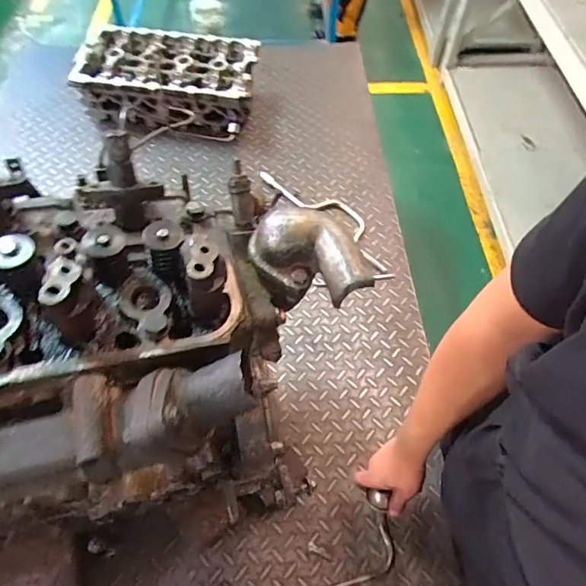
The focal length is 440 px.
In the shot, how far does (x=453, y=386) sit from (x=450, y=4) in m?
2.30

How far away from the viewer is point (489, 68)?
2.38 m

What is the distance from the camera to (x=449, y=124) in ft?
7.35

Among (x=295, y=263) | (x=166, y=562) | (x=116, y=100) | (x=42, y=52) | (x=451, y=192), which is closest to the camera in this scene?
(x=295, y=263)

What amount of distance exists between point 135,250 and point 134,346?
95 millimetres

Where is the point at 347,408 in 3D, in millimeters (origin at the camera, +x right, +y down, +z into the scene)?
(102, 216, 828)

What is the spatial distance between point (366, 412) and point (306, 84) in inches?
39.90

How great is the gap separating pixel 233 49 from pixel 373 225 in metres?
0.66

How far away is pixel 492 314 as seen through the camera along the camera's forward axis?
0.44m

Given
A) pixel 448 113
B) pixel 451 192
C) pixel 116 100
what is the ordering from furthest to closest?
pixel 448 113 > pixel 451 192 > pixel 116 100

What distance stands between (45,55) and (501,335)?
5.584 ft

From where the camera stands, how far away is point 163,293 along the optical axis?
14.37 inches

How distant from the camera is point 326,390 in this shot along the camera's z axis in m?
0.84

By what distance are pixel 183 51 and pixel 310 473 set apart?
114.4cm

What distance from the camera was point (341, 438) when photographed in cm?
79.7

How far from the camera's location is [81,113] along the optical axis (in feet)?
4.15

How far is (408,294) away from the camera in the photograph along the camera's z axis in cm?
95.3

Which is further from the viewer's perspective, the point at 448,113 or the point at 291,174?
the point at 448,113

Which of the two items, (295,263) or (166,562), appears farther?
(166,562)

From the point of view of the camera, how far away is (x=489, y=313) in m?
0.44

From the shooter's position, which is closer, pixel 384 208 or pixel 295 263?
pixel 295 263

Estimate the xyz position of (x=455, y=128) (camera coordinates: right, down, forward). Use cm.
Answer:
(81.4, -82.5, 221.1)

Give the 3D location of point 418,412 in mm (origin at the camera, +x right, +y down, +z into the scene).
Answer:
(155, 147, 545)
